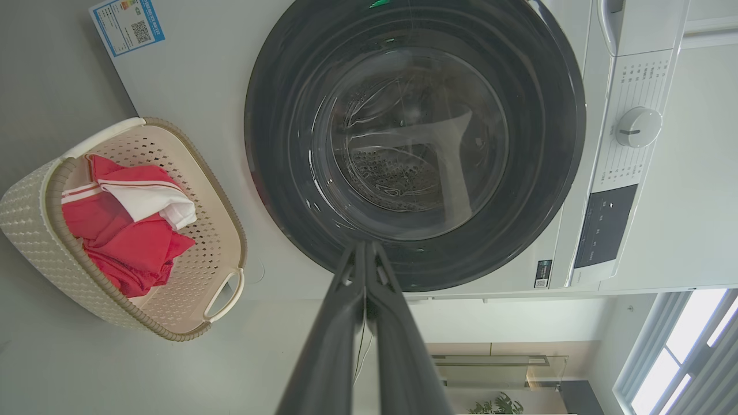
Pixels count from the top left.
From the camera's point of view, is the spot at (284,28) more than 10 cm away?
Yes.
How far is the spot at (124,207) from me, looking through this camera?
36.6 cm.
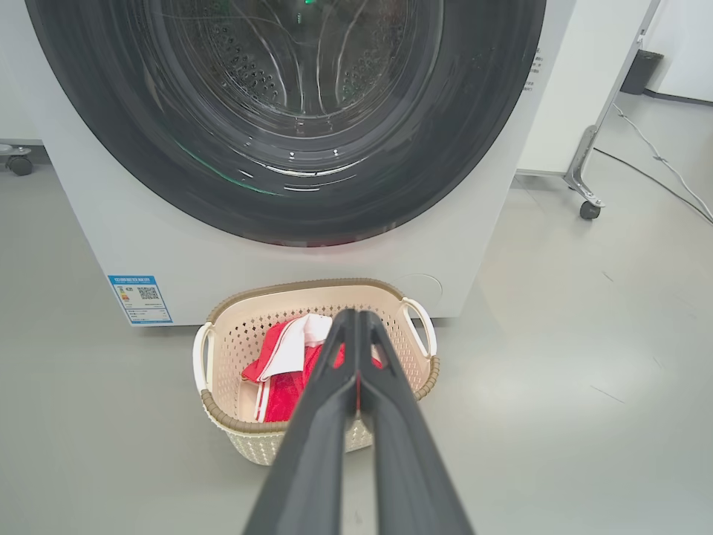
From the camera's point of view, is the spot at (584,70) more than 190 cm away?
No.
How far is the spot at (673,454) from me, looking through this camera?
51.5 cm.
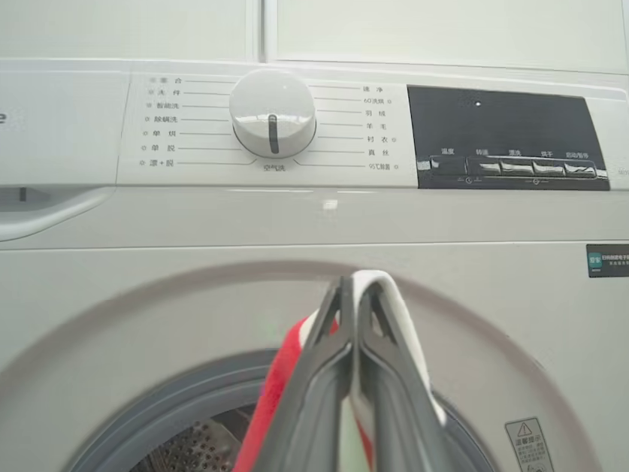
From the camera's point of view, is the spot at (292,294) more than 40 cm away?
No.
How far is the spot at (13,400) from me, looking through this camera?
22.0 cm.
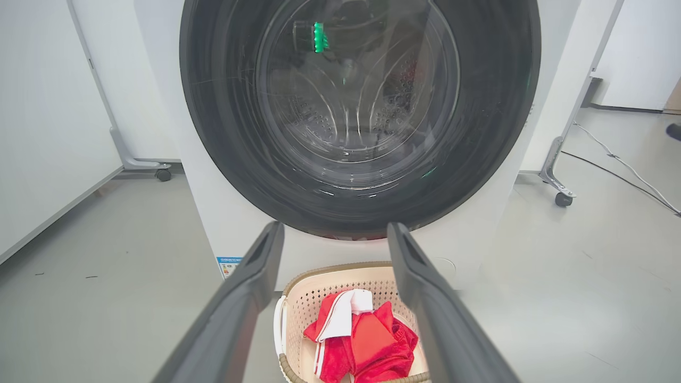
From the camera's point of view, is the spot at (386,311) more than 80 cm away?
No.
How far is the spot at (378,286) from me, looking through this camera?
54.7 cm.
